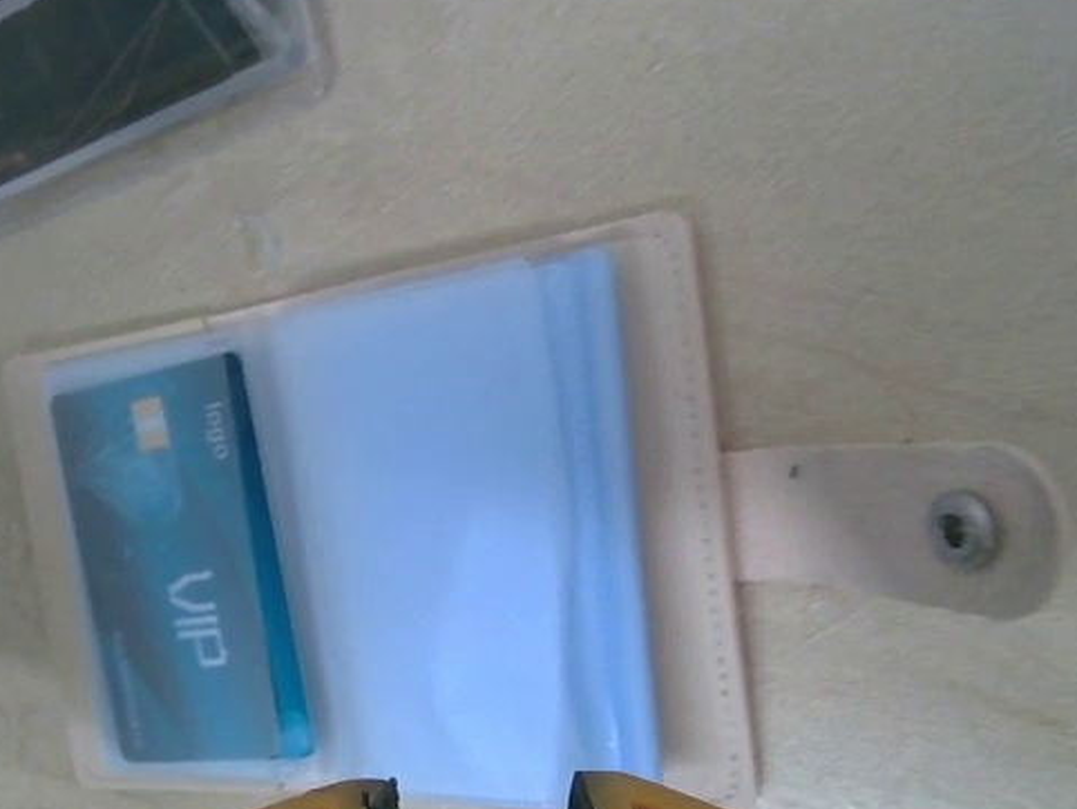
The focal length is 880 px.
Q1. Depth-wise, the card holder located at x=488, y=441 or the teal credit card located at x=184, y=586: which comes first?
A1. card holder

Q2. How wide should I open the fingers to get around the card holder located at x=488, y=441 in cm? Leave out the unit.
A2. 10.3

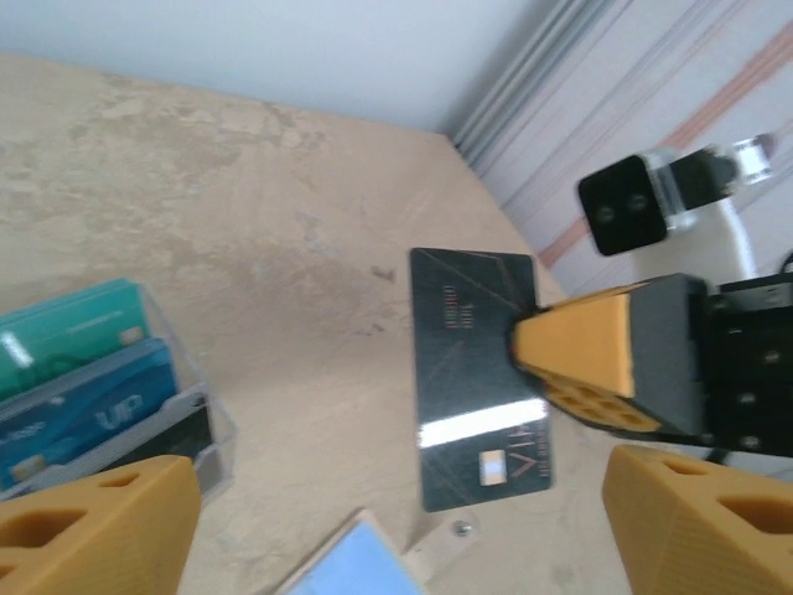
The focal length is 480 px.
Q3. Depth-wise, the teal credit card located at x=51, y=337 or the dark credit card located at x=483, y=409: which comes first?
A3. dark credit card

